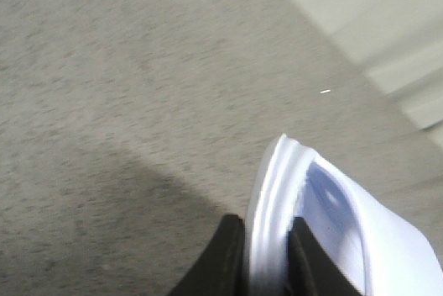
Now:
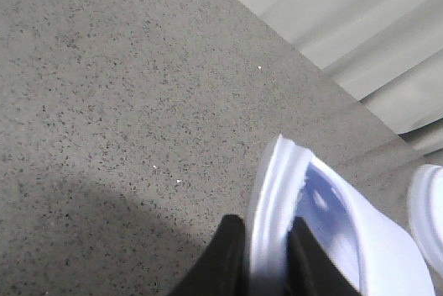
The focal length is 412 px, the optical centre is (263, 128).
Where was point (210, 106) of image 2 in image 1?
[272, 133]
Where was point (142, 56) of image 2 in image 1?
[210, 78]
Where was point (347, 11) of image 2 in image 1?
[424, 36]
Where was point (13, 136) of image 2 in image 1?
[78, 165]
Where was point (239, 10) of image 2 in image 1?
[309, 28]
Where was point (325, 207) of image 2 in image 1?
moved
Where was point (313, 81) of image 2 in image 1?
[377, 107]
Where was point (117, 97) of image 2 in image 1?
[183, 122]
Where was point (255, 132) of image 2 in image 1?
hidden
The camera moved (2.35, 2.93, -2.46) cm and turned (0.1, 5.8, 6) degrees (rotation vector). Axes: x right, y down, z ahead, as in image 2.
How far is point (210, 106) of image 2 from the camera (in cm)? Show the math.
Match in image 1: (272, 133)
Lens distortion: small
With the camera's turn undone = (272, 133) rotated by (-0.1, -5.8, -6) degrees = (231, 135)
Shift in y = 135 - 106 = 29 px
Pixels from centre = 135 - 128 = 7 px
Depth = (focal length * move down - pixels from centre * move ahead) / shift = (412 * 2.93 - 7 * (-2.46)) / 29 = (1207.16 - (-17.22)) / 29 = 1224.38 / 29 = 42.2 cm
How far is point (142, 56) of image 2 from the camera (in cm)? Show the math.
Match in image 1: (210, 78)
Lens distortion: small
With the camera's turn undone = (210, 78) rotated by (-0.1, -5.8, -6) degrees = (162, 86)
Shift in y = 86 - 56 = 30 px
Pixels from centre = 86 - 128 = -42 px
Depth = (focal length * move down - pixels from centre * move ahead) / shift = (412 * 2.93 - (-42) * (-2.46)) / 30 = (1207.16 - 103.32) / 30 = 1103.84 / 30 = 36.8 cm
